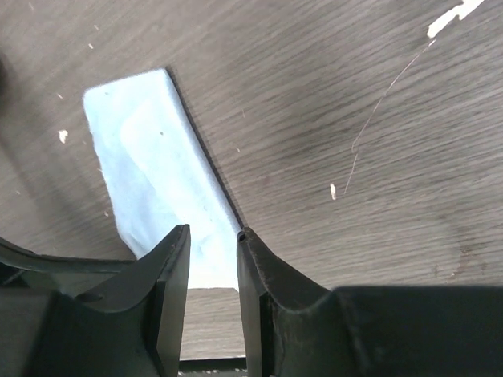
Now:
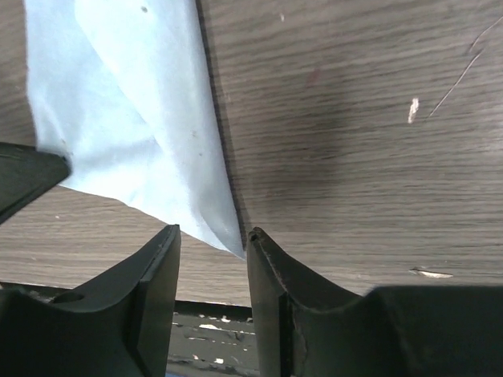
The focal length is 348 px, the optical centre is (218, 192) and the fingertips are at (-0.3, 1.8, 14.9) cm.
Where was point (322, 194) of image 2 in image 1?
[295, 256]
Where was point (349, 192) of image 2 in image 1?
[312, 252]
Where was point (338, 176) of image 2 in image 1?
[301, 242]
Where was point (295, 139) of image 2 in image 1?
[267, 221]
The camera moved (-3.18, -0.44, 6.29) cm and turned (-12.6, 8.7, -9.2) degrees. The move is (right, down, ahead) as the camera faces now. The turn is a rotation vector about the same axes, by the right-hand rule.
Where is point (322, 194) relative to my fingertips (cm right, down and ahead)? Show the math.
In image 1: (295, 256)
Lens distortion: small
With the camera's turn undone = (295, 256) rotated by (12.6, -8.7, 9.2) degrees = (235, 185)
Disparity in x = 235 - 322 = -87 px
Pixels from centre = 235 - 218 = 17 px
Depth = (focal length · move right - pixels from centre · move ahead) / disparity = (348 · (-3.18) - 17 · 6.29) / (-87) = (-1106.64 - 106.93) / (-87) = -1213.57 / (-87) = 13.9 cm
Right of the camera = (x - centre x) · depth / focal length = (322 - 218) · 13.9 / 348 = 4.2 cm
Down from the camera = (y - centre y) · depth / focal length = (194 - 192) · 13.9 / 348 = 0.1 cm
Offset = (right, down, depth) - fingertips = (4.2, 0.1, 13.9) - (-0.3, 1.8, 14.9) = (4.5, -1.7, -1.0) cm
Between the fingers? no
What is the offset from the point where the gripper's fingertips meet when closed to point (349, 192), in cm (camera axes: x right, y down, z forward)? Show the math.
In image 1: (312, 252)
Lens distortion: small
With the camera's turn undone = (312, 252) rotated by (12.6, -8.7, 9.2) degrees = (252, 184)
Disparity in x = 252 - 349 = -97 px
Pixels from centre = 252 - 218 = 34 px
Depth = (focal length · move right - pixels from centre · move ahead) / disparity = (348 · (-3.18) - 34 · 6.29) / (-97) = (-1106.64 - 213.86) / (-97) = -1320.5 / (-97) = 13.6 cm
Right of the camera = (x - centre x) · depth / focal length = (349 - 218) · 13.6 / 348 = 5.1 cm
Down from the camera = (y - centre y) · depth / focal length = (192 - 192) · 13.6 / 348 = 0.0 cm
Offset = (right, down, depth) - fingertips = (5.1, 0.0, 13.6) - (-0.3, 1.8, 14.9) = (5.4, -1.8, -1.3) cm
Between the fingers? no
